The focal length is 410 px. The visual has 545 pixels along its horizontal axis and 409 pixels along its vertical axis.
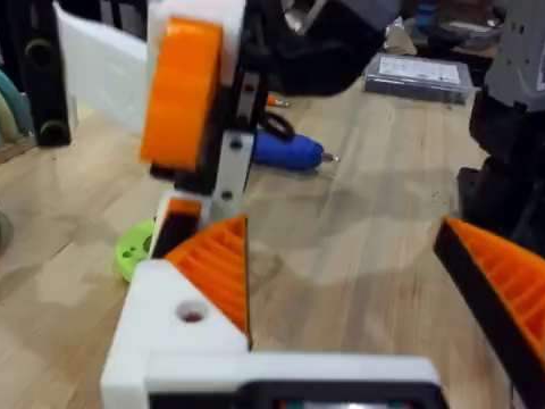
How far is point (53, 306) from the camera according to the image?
0.344 metres

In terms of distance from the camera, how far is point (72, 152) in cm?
55.6

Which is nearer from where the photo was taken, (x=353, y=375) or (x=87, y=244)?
(x=353, y=375)

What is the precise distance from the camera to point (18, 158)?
0.536 meters

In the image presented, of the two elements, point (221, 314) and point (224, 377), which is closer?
point (224, 377)

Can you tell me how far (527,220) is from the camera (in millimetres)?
427

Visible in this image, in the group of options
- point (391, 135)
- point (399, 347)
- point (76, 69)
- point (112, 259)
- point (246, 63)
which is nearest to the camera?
point (246, 63)

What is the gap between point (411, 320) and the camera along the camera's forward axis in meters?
0.367

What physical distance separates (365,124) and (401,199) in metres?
0.217

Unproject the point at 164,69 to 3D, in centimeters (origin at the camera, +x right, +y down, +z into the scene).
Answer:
(-4.0, -5.0, 15.2)

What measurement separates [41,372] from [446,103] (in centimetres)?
77.1

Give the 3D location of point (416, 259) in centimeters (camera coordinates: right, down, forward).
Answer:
(14.7, 5.7, 43.4)

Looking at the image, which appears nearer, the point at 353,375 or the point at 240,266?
the point at 353,375

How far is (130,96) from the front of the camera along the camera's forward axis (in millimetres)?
261

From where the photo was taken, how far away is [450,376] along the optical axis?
0.325 metres

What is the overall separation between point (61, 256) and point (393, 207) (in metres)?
0.373

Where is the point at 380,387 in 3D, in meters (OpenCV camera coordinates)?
(0.027, 0.045, 0.103)

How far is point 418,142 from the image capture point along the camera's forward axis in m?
0.657

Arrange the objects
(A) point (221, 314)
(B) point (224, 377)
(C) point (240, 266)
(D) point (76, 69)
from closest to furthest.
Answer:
(B) point (224, 377), (A) point (221, 314), (C) point (240, 266), (D) point (76, 69)

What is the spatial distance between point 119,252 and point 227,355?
0.987 feet

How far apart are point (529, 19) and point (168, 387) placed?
0.391 meters

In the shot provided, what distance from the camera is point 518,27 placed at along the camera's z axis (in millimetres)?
362
